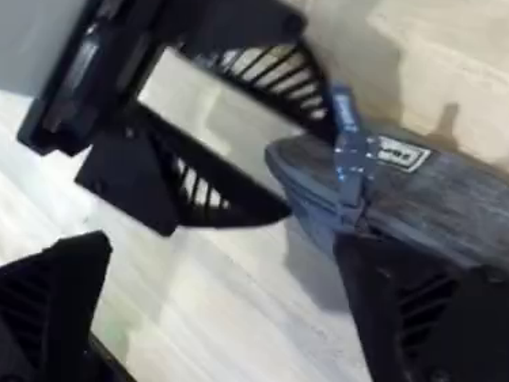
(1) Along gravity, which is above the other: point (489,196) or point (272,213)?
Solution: Point (272,213) is higher.
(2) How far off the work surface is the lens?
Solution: The camera is at 29.3 centimetres.
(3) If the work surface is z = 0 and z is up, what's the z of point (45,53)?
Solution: It's 17.5 centimetres up.
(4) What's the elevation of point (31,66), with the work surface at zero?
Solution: It's 17.8 centimetres up.
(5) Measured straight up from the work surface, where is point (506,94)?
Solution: Its height is 0.0 centimetres.
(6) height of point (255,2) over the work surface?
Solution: Its height is 12.1 centimetres.
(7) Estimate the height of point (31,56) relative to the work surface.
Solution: It's 18.0 centimetres up.
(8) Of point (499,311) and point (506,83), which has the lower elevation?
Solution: It's point (506,83).
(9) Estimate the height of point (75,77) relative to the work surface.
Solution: Its height is 16.5 centimetres.
